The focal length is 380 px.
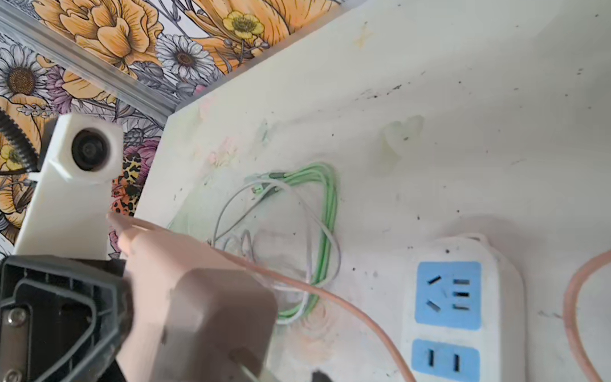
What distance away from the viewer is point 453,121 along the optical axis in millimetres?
321

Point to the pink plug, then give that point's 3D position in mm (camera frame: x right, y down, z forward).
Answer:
(196, 334), at (-26, 32, 87)

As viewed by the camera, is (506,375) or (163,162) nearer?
(506,375)

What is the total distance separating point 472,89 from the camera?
32.1 cm

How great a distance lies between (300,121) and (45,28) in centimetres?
59.7

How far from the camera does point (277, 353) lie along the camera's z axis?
0.346 metres

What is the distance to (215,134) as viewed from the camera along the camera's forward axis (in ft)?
1.963

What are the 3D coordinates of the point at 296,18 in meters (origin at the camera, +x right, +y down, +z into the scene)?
(-0.018, -0.230, 0.556)

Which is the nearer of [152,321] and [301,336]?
[152,321]

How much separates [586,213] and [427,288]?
85mm

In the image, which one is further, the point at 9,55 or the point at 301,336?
the point at 9,55

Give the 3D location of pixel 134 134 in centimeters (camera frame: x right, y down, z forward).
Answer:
(-39.3, -12.0, 81.2)

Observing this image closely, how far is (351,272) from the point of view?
32.9cm

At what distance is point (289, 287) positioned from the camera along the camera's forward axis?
35.6cm

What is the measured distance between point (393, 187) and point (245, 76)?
0.355 meters

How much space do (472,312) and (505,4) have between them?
0.220m

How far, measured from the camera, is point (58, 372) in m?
0.116

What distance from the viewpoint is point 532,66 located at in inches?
11.73
